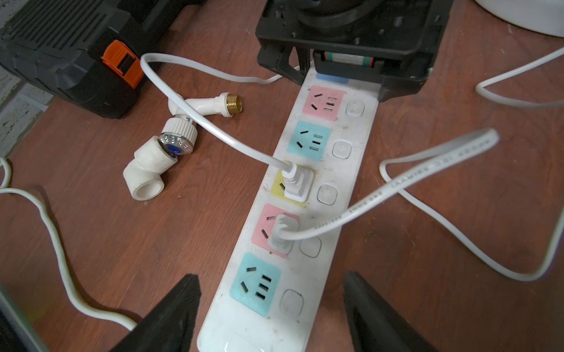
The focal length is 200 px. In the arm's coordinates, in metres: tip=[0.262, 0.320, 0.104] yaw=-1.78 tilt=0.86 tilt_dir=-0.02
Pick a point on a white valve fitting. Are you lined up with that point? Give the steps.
White valve fitting: at (151, 162)
Spot straight below the gripper: (294, 276)
Offset right in the image ≈ -0.155 m
Offset up in the image ≈ 0.104 m
Image right, in the arm's axes = (cos(yaw), sin(yaw)) = (cos(-1.78), sin(-1.78)) = (-0.208, -0.978)
Image up, in the arm's axes = (-sin(yaw), cos(yaw)) = (0.978, -0.208)
Move = offset right · image right + offset up · image up = -0.155 · (-0.208, -0.978) + 0.104 · (0.978, -0.208) = (0.134, 0.130) m
New position = tip + move = (0.262, 0.320) + (0.134, 0.130) = (0.396, 0.450) m
Distance to move = √(0.134² + 0.130²) = 0.187 m
Lined up (within 0.02 m)? 0.187 ≥ 0.02, so no
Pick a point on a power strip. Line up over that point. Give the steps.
Power strip: at (265, 304)
Spot straight below the gripper: (294, 276)
Offset right in the image ≈ -0.022 m
Offset up in the image ≈ -0.019 m
Image right, in the arm's axes = (cos(yaw), sin(yaw)) = (cos(-1.78), sin(-1.78)) = (-0.208, -0.978)
Image up, in the arm's axes = (-sin(yaw), cos(yaw)) = (0.978, -0.208)
Move = offset right · image right + offset up · image up = -0.022 · (-0.208, -0.978) + (-0.019) · (0.978, -0.208) = (-0.014, 0.025) m
New position = tip + move = (0.262, 0.320) + (-0.014, 0.025) = (0.248, 0.345) m
Distance to move = √((-0.014)² + 0.025²) = 0.029 m
Lined up before moving (within 0.02 m)? 0.029 ≥ 0.02, so no
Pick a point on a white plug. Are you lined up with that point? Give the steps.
White plug: at (298, 171)
Spot straight below the gripper: (294, 276)
Offset right in the image ≈ 0.010 m
Offset up in the image ≈ 0.068 m
Image right, in the arm's axes = (cos(yaw), sin(yaw)) = (cos(-1.78), sin(-1.78)) = (-0.208, -0.978)
Image up, in the arm's axes = (-sin(yaw), cos(yaw)) = (0.978, -0.208)
Move = offset right · image right + offset up · image up = 0.010 · (-0.208, -0.978) + 0.068 · (0.978, -0.208) = (0.064, -0.024) m
New position = tip + move = (0.262, 0.320) + (0.064, -0.024) = (0.326, 0.296) m
Distance to move = √(0.064² + (-0.024)²) = 0.068 m
Lined up (within 0.02 m)? 0.068 ≥ 0.02, so no
